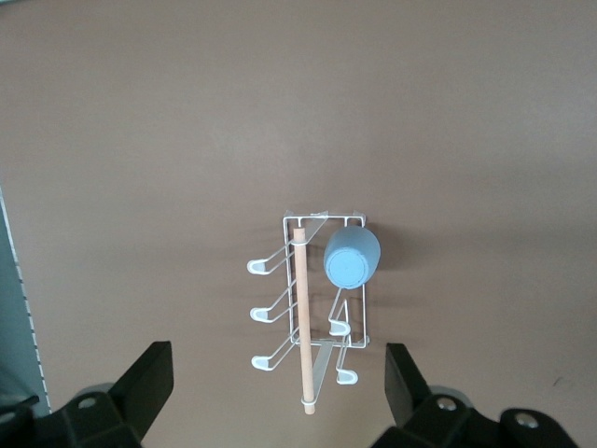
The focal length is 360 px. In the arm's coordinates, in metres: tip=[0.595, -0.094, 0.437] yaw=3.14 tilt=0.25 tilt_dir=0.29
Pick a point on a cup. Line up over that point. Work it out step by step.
Cup: pixel (352, 258)
Where the gripper would land: (352, 236)
Offset right in the image ≈ 0.004 m
Offset up in the image ≈ -0.018 m
Image right, in the arm's axes = (cos(yaw), sin(yaw)) = (cos(3.14), sin(3.14)) = (-1.000, 0.002)
Image up, in the arm's axes = (-sin(yaw), cos(yaw)) = (-0.002, -1.000)
Move = offset right · image right + offset up · image up = 0.004 · (-1.000, 0.002) + (-0.018) · (-0.002, -1.000) = (-0.004, 0.018) m
New position = tip + move = (0.595, -0.094) + (-0.004, 0.018) = (0.591, -0.076) m
Distance to move = √((-0.004)² + 0.018²) = 0.018 m
Lined up already (within 0.02 m)? 0.018 < 0.02, so yes
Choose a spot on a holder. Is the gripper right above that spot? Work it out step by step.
Holder: pixel (302, 317)
Where the gripper would land: (352, 236)
Offset right in the image ≈ -0.056 m
Offset up in the image ≈ -0.094 m
Image right, in the arm's axes = (cos(yaw), sin(yaw)) = (cos(3.14), sin(3.14)) = (-1.000, 0.002)
Image up, in the arm's axes = (-sin(yaw), cos(yaw)) = (-0.002, -1.000)
Move = offset right · image right + offset up · image up = -0.056 · (-1.000, 0.002) + (-0.094) · (-0.002, -1.000) = (0.056, 0.094) m
New position = tip + move = (0.595, -0.094) + (0.056, 0.094) = (0.651, 0.000) m
Distance to move = √(0.056² + 0.094²) = 0.109 m
Lined up (within 0.02 m)? 0.109 ≥ 0.02, so no
